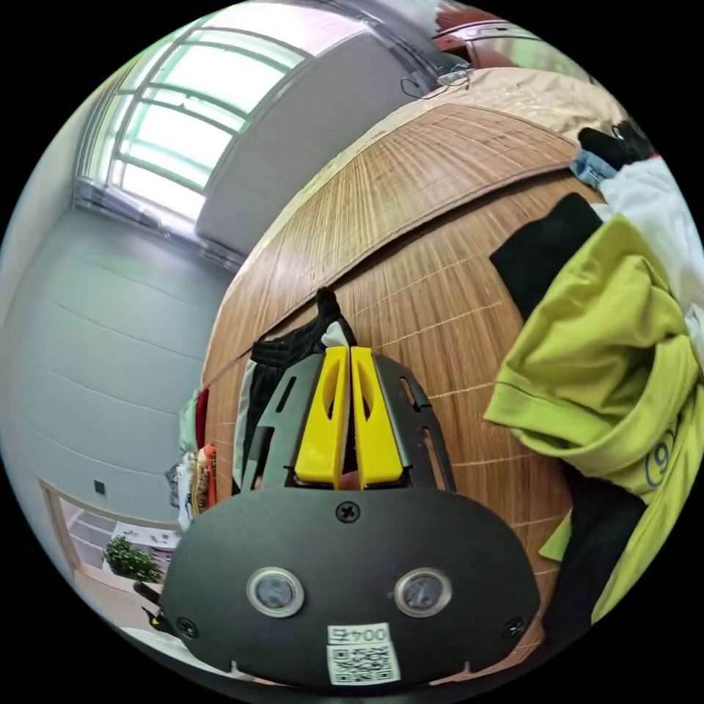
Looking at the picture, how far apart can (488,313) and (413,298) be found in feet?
0.29

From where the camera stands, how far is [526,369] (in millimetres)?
105

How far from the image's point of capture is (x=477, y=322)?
16.9 cm

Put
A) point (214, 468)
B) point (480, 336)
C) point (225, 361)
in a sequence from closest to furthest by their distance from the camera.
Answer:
1. point (480, 336)
2. point (214, 468)
3. point (225, 361)

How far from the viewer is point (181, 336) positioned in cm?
163.8

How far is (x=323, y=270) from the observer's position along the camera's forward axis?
1.252ft

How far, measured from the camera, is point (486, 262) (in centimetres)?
17.2

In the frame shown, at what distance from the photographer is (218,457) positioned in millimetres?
593

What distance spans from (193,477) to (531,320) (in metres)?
0.96

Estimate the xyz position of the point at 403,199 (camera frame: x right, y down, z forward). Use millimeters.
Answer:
(84, -265, 278)

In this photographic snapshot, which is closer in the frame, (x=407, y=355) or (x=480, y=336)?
(x=480, y=336)

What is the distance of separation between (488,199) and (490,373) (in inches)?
8.66

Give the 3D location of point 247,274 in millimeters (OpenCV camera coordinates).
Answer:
(-612, -474, 1030)

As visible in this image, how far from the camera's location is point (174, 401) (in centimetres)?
144.5

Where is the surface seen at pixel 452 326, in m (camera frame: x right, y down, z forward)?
(0.097, -0.030, 0.186)

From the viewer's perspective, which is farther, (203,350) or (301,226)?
(203,350)

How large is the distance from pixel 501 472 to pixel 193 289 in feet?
8.84

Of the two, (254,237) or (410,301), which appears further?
(254,237)

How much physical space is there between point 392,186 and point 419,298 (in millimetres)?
281

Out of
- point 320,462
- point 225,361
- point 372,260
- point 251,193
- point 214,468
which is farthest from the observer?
point 251,193

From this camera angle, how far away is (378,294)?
0.880 feet

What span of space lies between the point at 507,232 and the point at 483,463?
0.23m

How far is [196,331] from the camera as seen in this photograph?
1766 millimetres
